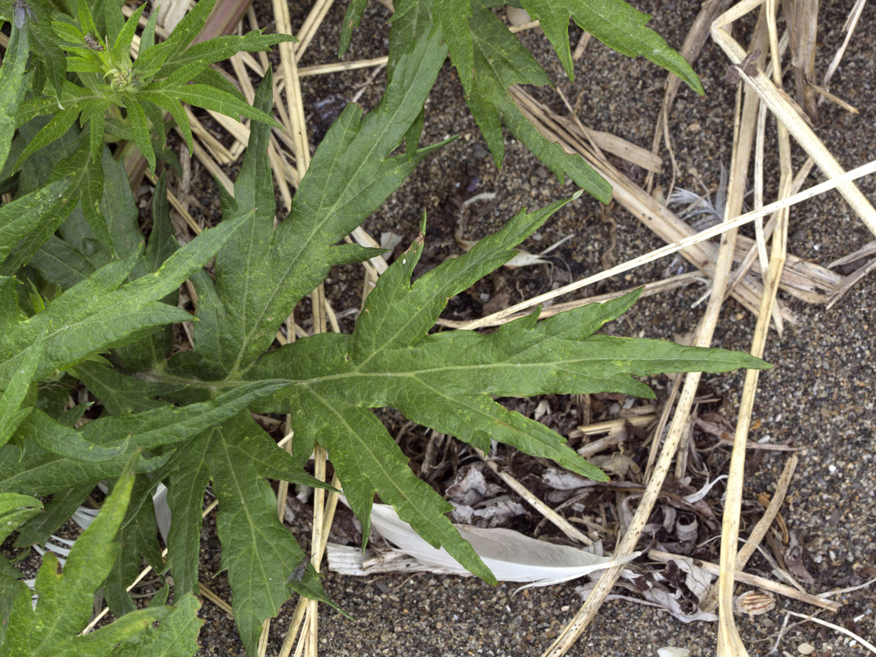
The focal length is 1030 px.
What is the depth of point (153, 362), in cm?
32.6
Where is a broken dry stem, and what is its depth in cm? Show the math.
Location: (750, 580)
Edge pixels: (648, 550), (841, 606)
Span in the image = sqrt((841 - 648)^2 + (606 - 550)^2) = 201 px
Physical span: about 6.6 cm
Depth = focal length * physical span / span in the image = 1030 * 6.6 / 201 = 33.8 cm
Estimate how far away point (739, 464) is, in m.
0.34
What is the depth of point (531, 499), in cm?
34.7
